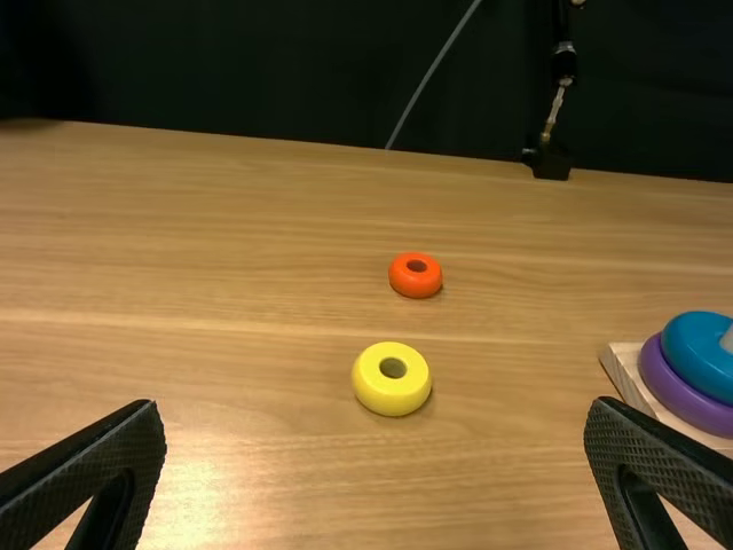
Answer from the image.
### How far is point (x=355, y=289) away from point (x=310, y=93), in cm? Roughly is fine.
41 cm

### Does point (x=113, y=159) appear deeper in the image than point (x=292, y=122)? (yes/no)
no

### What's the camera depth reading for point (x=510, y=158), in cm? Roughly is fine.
70 cm

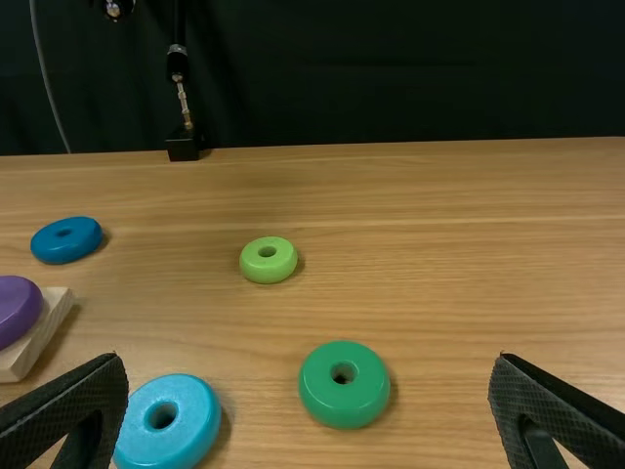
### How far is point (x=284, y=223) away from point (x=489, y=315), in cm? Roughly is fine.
22 cm

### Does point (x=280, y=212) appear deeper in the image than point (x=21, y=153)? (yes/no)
no

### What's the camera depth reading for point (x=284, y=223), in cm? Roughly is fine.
42 cm

